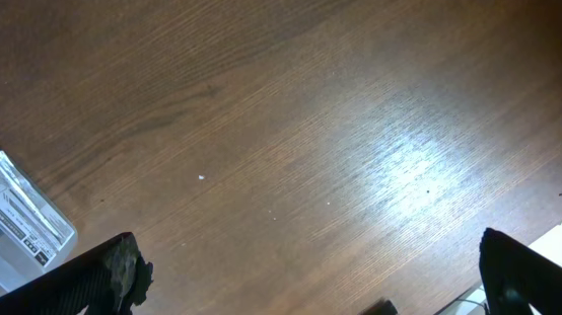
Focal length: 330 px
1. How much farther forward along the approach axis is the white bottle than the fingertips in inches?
4.5
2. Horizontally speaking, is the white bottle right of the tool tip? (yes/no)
No.
